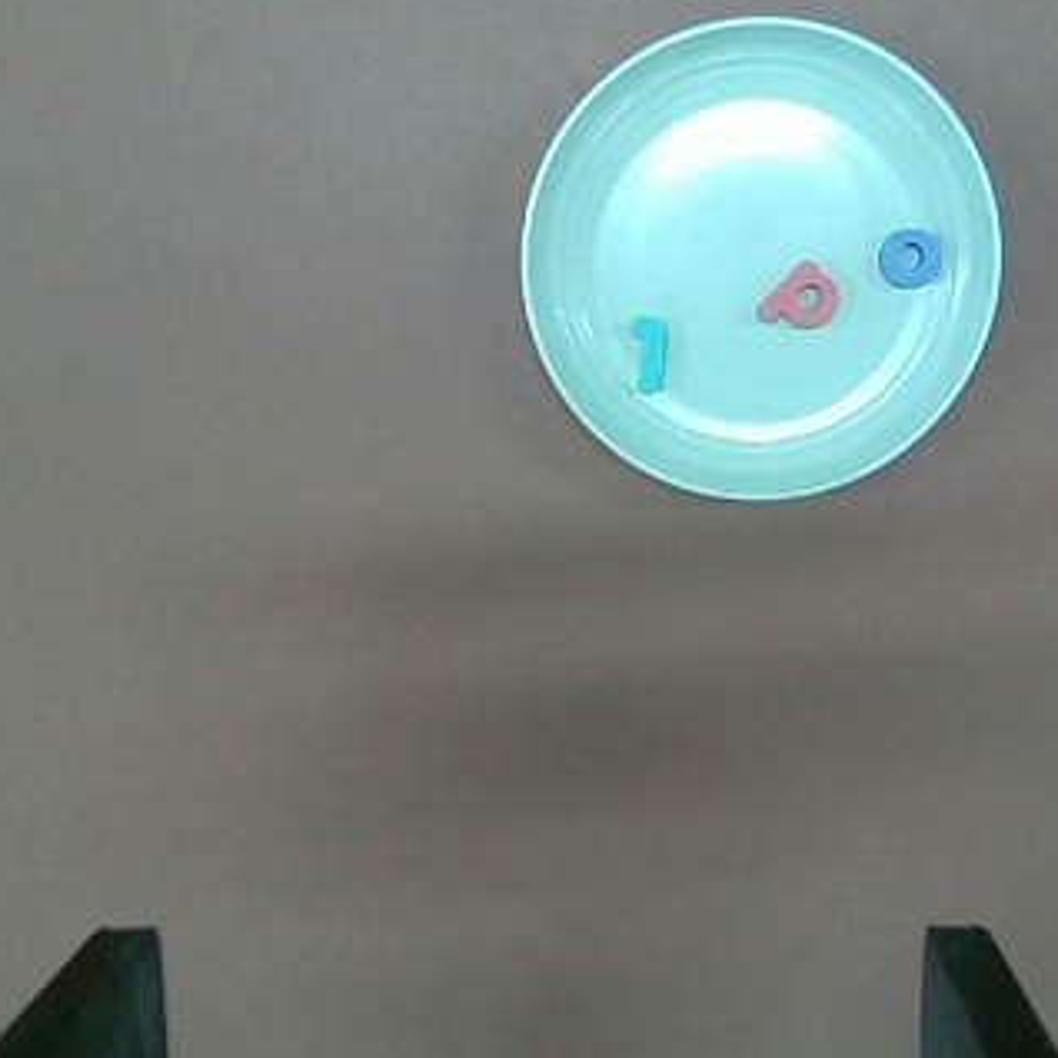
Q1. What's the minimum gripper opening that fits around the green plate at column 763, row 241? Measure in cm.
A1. 19.6 centimetres

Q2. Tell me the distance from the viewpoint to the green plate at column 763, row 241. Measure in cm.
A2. 54.8 centimetres

